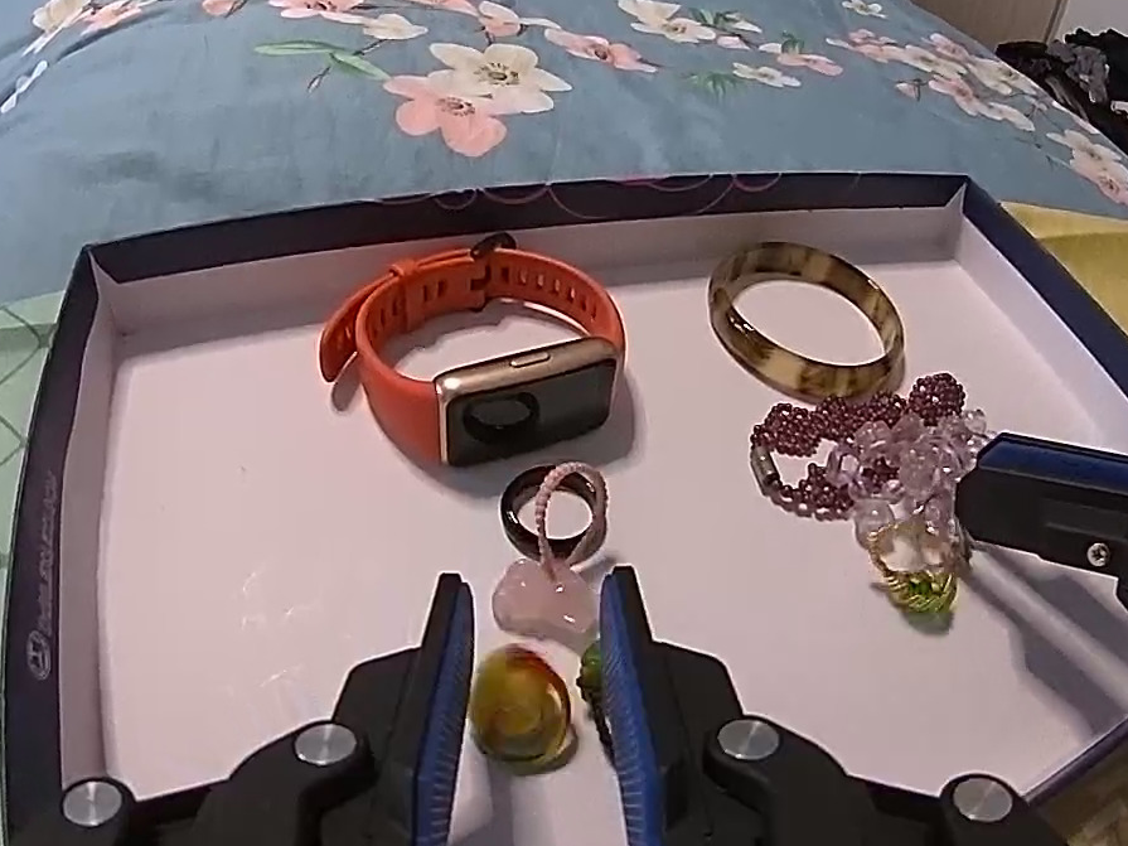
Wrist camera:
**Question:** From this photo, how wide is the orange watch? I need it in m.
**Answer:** Just about 0.065 metres.

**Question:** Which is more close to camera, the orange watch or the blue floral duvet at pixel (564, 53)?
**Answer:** The orange watch, it seems.

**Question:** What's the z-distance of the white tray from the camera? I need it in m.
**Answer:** The white tray sits about 0.163 metres away.

